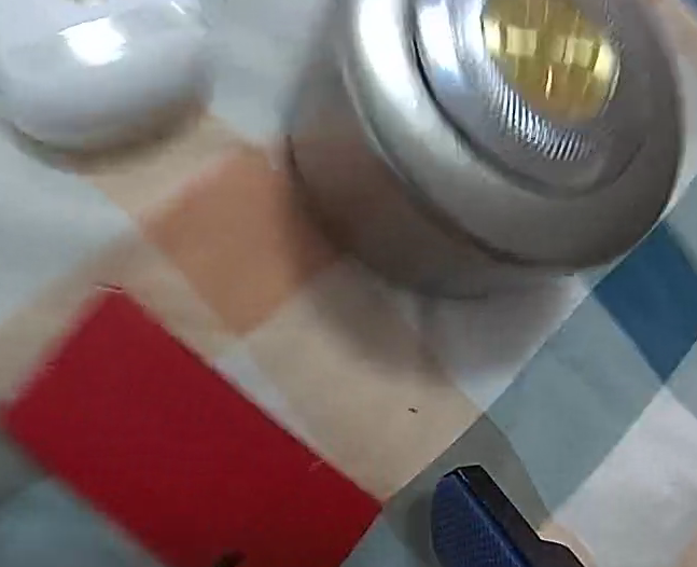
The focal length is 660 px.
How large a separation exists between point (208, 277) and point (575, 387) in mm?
93

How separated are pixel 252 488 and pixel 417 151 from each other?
0.232ft

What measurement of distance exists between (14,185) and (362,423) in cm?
8.9

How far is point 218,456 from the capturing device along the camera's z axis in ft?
0.406

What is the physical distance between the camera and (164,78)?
12.5 centimetres

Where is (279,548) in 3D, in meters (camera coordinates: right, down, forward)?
(-0.012, 0.053, 0.126)

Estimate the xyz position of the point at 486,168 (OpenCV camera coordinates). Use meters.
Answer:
(0.023, -0.018, 0.104)

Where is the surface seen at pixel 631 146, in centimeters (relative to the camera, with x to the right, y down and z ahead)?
(5.2, -2.4, 11.1)

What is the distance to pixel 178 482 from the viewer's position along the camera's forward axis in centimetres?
12.1

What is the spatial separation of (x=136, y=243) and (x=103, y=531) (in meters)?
0.060

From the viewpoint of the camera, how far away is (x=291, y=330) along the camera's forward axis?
13.8 centimetres

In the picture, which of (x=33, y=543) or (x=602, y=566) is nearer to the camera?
(x=33, y=543)

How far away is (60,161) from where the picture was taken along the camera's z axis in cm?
12.8

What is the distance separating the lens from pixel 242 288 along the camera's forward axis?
0.136 meters

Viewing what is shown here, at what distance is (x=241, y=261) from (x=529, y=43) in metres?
0.072

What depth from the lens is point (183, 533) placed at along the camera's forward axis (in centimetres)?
12.0

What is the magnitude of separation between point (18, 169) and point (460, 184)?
0.089 m

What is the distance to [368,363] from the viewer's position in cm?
14.2

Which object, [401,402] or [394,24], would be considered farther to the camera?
[401,402]

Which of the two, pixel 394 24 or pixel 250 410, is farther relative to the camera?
pixel 250 410

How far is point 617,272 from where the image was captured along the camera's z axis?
0.165m

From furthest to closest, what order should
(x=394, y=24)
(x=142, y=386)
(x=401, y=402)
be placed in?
(x=401, y=402)
(x=142, y=386)
(x=394, y=24)

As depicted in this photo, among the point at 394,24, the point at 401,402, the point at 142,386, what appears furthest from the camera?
the point at 401,402
